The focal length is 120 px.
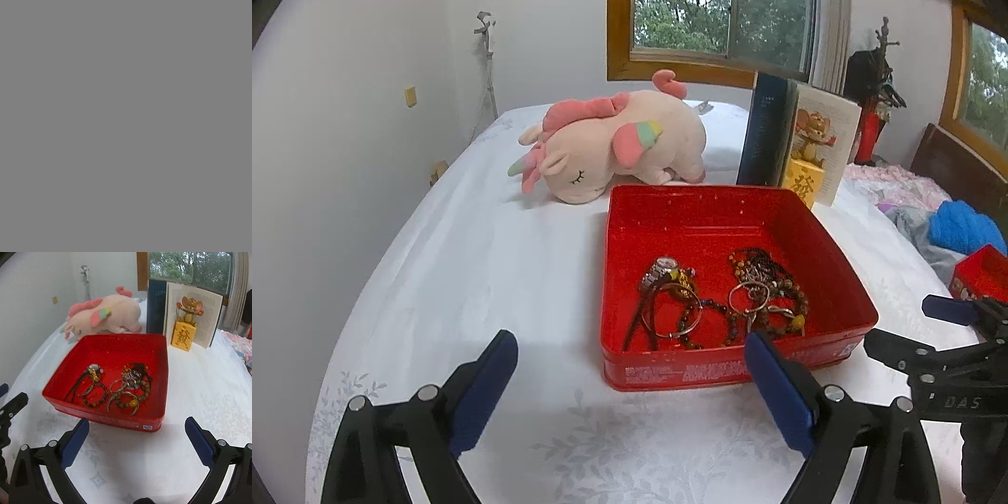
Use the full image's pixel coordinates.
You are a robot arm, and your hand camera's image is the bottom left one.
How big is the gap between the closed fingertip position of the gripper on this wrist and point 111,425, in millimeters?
103

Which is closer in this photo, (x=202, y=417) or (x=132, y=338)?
(x=202, y=417)

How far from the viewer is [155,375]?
0.289 m

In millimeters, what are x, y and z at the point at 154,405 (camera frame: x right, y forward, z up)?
(58, 235, -55)

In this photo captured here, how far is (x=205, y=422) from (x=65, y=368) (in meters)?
0.354

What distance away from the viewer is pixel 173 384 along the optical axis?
26.5 centimetres

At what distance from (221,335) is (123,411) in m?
0.569

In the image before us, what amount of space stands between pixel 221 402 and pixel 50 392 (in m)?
0.402

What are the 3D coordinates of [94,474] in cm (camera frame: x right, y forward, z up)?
(-6.2, 15.6, -16.9)

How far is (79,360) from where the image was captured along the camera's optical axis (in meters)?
0.344

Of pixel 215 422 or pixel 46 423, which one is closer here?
pixel 215 422

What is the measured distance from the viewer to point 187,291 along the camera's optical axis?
261 millimetres

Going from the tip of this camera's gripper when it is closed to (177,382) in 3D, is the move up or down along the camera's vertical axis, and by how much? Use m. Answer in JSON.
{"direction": "up", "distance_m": 0.034}

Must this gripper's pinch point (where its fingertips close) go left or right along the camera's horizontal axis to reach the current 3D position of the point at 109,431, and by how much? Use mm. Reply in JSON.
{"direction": "left", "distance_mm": 45}

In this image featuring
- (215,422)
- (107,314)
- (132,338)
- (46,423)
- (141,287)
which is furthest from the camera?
(141,287)

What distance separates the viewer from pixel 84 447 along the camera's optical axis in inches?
7.58

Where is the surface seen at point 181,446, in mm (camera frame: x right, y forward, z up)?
(98, 171, -122)

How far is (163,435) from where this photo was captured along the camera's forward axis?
0.191 m

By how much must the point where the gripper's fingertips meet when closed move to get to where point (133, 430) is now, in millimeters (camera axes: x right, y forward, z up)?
(0, 80, -54)

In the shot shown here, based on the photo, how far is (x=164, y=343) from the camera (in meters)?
0.274

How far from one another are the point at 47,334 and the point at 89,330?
3.780 feet

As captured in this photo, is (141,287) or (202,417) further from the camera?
(141,287)

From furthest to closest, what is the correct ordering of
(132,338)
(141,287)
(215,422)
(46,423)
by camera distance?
(141,287) > (132,338) > (46,423) > (215,422)

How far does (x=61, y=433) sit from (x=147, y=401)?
205 millimetres

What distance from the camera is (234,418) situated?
17.4 cm

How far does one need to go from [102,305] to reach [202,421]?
1.482 feet

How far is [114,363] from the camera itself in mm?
338
